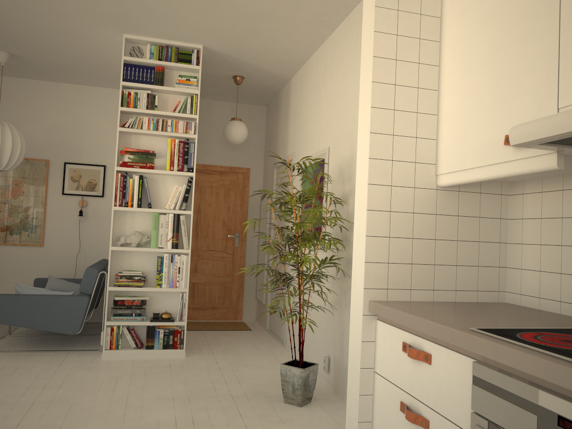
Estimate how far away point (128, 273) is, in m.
4.519
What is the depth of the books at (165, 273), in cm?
461.9
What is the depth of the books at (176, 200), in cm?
463.9
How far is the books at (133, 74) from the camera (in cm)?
460.1
